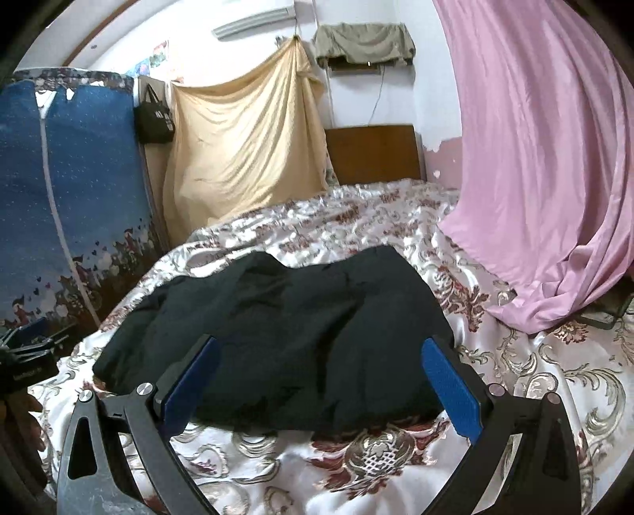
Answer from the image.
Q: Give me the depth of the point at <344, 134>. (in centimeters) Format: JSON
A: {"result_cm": 169.8}
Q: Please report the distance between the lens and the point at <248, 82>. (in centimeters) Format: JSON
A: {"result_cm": 148.0}
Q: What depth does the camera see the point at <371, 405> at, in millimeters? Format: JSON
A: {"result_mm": 203}
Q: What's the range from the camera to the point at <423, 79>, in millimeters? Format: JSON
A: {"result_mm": 1295}
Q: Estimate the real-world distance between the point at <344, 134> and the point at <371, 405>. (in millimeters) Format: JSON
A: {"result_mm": 1908}
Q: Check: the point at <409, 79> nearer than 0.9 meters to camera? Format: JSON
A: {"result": false}
